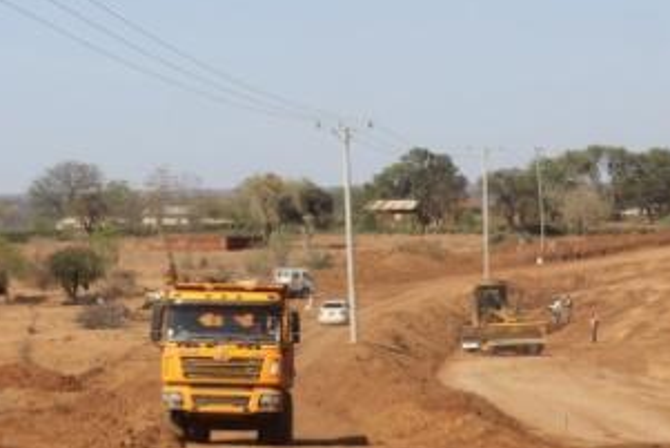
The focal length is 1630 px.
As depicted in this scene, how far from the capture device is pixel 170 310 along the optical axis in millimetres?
32228

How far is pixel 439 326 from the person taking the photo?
7505 centimetres

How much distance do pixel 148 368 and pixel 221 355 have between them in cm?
2180

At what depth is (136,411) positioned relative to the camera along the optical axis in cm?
3681

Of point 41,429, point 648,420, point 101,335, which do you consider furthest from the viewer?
point 101,335

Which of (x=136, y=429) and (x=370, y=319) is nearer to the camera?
(x=136, y=429)

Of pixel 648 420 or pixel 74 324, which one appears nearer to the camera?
pixel 648 420

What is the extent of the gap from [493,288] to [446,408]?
29.3 meters

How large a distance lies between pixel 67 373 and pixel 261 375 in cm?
2342

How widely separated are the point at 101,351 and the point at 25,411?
2225 centimetres

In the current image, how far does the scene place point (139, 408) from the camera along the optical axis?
3731cm

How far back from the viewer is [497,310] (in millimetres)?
69387

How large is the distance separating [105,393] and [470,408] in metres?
9.59

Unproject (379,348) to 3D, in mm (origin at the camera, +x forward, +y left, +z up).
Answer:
(60762, -1655, -4631)

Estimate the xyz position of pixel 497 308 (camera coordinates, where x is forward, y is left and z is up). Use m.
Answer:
(69.88, -6.95, -3.62)

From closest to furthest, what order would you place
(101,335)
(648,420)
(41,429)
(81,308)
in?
1. (41,429)
2. (648,420)
3. (101,335)
4. (81,308)

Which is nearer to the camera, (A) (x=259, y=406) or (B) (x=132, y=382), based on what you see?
(A) (x=259, y=406)

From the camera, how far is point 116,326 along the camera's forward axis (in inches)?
2746

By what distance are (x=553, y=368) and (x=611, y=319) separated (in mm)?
20063

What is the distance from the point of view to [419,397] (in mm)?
43597

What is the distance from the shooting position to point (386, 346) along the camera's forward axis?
63078mm

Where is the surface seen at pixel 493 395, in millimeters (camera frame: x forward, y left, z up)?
(51088, -4935, -5349)

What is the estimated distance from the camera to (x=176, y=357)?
105ft
